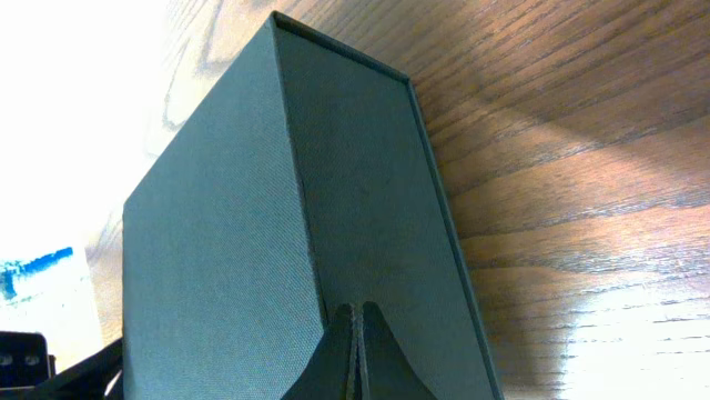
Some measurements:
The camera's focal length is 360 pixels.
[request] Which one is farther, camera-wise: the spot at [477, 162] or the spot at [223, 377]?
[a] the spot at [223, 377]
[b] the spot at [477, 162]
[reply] b
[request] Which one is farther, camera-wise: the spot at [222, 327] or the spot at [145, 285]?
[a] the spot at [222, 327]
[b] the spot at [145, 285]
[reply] b
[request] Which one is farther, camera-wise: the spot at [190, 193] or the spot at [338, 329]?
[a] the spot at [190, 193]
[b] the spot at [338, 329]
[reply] a
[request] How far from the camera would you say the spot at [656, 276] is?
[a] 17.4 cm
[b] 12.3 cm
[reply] b
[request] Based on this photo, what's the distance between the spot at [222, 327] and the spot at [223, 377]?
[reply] 1.8 cm
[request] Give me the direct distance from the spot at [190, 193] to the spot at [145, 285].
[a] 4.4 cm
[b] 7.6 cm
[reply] b
